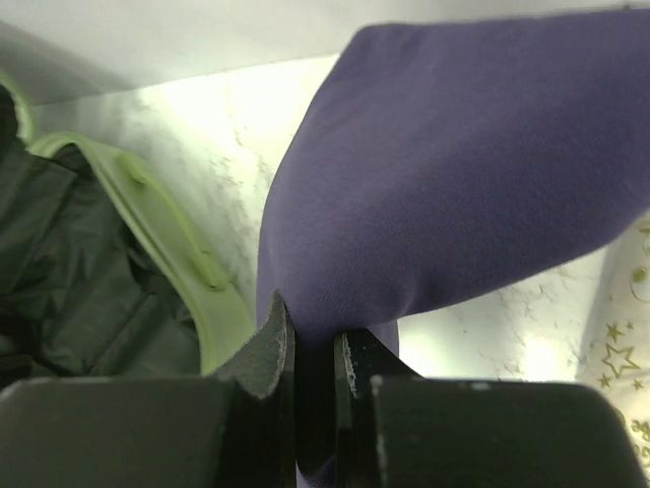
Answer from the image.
How much farther off is pixel (51, 323) than pixel (294, 286)?
About 0.517 metres
Which has the larger depth value, pixel (293, 106) or pixel (581, 326)?
Pixel (293, 106)
distance camera pixel (147, 290)
About 0.523 metres
How far is pixel (379, 416) from where the picture was taken?
About 0.034 metres
Quick one: depth of pixel (122, 68)?
About 0.535 metres
Judging from the image, how far is pixel (51, 323) from pixel (293, 106)?
About 0.519 metres
